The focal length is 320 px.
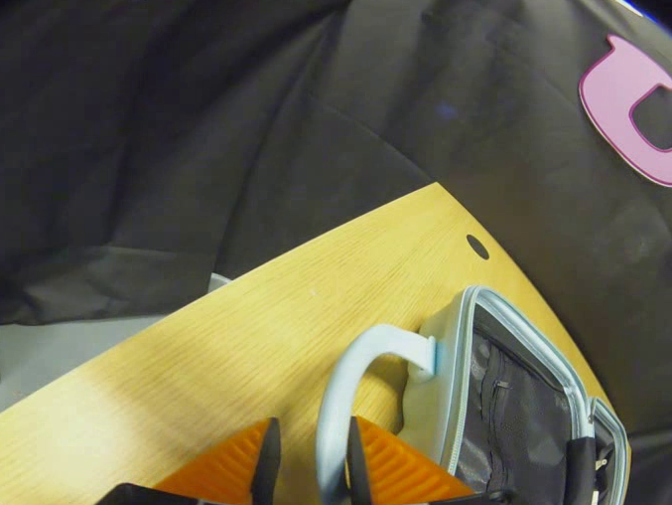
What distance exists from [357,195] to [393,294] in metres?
0.466

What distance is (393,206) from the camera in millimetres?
401

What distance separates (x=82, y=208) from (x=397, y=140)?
24.47 inches

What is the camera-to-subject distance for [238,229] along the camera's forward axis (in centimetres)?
78.6

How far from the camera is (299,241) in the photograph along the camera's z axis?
79.5 centimetres

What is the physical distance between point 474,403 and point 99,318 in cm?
78.9

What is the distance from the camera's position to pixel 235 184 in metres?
0.654

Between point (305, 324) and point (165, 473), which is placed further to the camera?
point (305, 324)

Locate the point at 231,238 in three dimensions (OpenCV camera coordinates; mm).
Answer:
(-272, -48, 803)

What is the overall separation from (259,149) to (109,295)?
1.659 ft

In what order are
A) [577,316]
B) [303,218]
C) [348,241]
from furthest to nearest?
[303,218] → [577,316] → [348,241]

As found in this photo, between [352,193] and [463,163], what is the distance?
251 mm

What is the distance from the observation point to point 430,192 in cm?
54.1

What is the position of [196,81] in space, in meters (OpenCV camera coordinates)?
(-0.220, -0.331, 0.416)

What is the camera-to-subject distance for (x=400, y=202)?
42.4 cm

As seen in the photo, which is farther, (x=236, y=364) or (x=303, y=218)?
(x=303, y=218)

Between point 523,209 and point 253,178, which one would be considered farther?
point 253,178

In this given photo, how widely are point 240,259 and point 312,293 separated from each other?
69.3 centimetres

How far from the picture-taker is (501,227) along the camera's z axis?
57.6 centimetres

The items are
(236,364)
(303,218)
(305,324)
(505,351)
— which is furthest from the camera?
(303,218)

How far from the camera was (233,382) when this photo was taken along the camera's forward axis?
5.51 inches

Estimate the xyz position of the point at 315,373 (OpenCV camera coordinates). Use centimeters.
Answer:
(-1.2, 7.8, 17.0)

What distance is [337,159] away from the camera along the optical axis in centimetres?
66.2
